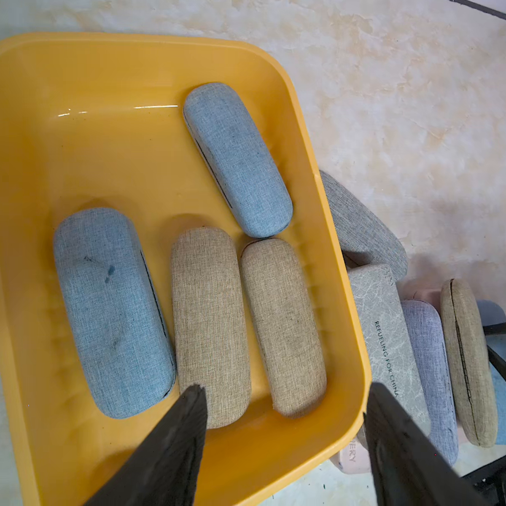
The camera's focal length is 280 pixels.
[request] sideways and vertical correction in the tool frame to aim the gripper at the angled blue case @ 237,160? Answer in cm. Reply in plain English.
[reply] To center the angled blue case @ 237,160 on the tool axis, the gripper moves 4.1 cm left and 3.3 cm up.
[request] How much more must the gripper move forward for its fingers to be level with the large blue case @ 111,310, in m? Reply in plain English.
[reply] To be level with the large blue case @ 111,310, the gripper must still advance 0.111 m.
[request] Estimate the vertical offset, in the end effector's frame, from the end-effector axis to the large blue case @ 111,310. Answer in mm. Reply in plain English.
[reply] The TCP, moving up or down in the tool frame to center on the large blue case @ 111,310, needs to go 53 mm down.
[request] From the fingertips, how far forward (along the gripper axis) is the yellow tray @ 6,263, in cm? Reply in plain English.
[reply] The approach depth from the fingertips to the yellow tray @ 6,263 is about 9.5 cm.
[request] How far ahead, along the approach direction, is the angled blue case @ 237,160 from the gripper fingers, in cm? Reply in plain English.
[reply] The approach-axis offset between the TCP and the angled blue case @ 237,160 is 21.7 cm.
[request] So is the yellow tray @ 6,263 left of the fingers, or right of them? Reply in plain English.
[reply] From the hand's current position, the yellow tray @ 6,263 is to the left.
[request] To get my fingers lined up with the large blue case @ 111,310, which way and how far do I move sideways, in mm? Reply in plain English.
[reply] The side offset from the fingertips to the large blue case @ 111,310 works out to 130 mm left.
